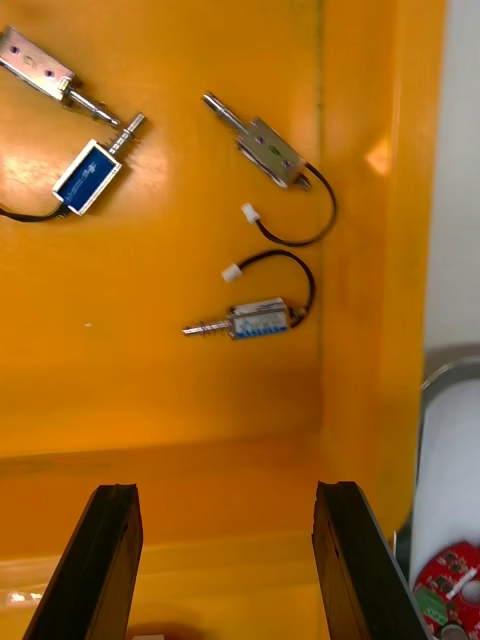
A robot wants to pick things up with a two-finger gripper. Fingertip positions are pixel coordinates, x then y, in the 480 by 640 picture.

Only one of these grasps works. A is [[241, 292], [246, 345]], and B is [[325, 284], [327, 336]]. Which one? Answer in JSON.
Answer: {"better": "A", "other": "misses"}

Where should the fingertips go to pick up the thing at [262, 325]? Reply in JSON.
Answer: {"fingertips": [[229, 287], [241, 352]]}

